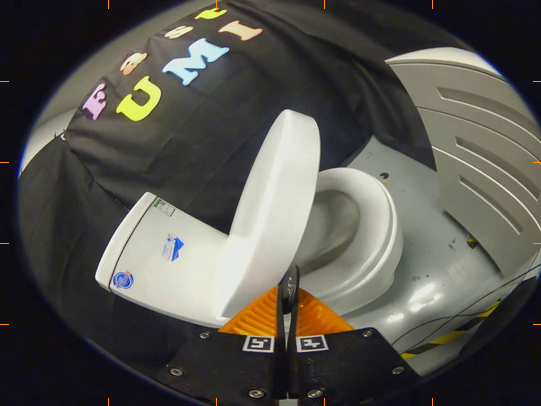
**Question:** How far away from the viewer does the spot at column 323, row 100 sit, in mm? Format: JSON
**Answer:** {"value_mm": 835}

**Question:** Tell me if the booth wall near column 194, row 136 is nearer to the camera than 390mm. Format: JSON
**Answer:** {"value": false}

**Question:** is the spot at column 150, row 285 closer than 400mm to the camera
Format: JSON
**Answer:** {"value": true}

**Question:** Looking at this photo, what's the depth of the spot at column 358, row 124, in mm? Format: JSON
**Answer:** {"value_mm": 934}

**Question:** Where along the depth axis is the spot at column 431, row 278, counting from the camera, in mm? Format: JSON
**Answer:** {"value_mm": 326}

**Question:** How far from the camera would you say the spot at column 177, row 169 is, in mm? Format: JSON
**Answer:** {"value_mm": 916}

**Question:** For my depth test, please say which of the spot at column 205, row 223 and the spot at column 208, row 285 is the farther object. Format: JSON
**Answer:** {"value": "spot at column 205, row 223"}

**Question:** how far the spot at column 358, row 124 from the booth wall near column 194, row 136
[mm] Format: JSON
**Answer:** {"value_mm": 942}

